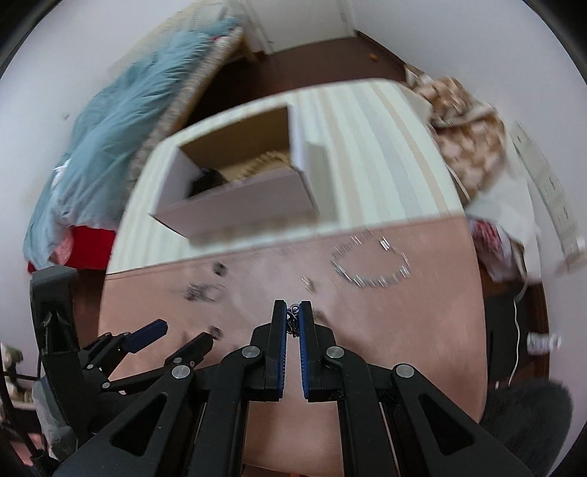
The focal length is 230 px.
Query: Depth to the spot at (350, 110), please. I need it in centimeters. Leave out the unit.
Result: 29.3
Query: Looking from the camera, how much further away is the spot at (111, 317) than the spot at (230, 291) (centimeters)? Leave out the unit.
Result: 5.1
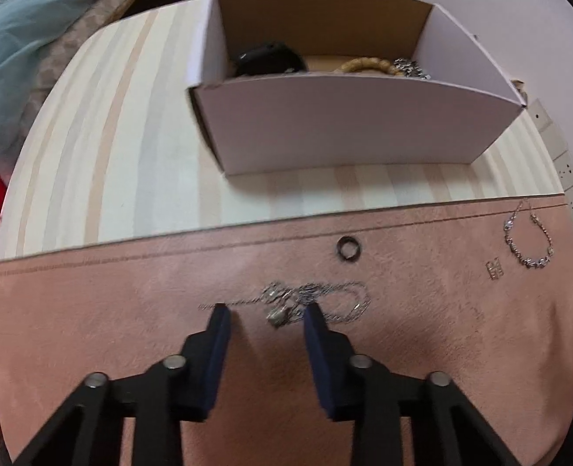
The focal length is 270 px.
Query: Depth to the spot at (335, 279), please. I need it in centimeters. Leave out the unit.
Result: 13.6
